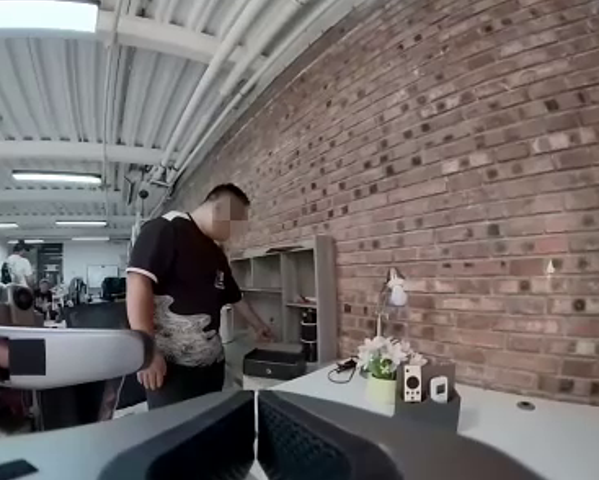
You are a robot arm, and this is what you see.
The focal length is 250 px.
Operator: closest to cam between the spot at (351, 227) and the spot at (43, 191)?
Robot: the spot at (351, 227)
Operator: Point to a bystander, then give the depth in feet. It may not be in the frame, in which case answer 'not visible'.
Robot: (183, 296), 2.5 ft
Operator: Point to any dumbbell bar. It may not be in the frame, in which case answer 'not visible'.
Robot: not visible
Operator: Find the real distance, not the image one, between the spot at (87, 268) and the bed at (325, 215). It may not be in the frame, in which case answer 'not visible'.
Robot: not visible
Operator: Let me check the distance from the spot at (59, 195) to the spot at (247, 110).
Robot: 12.0 ft
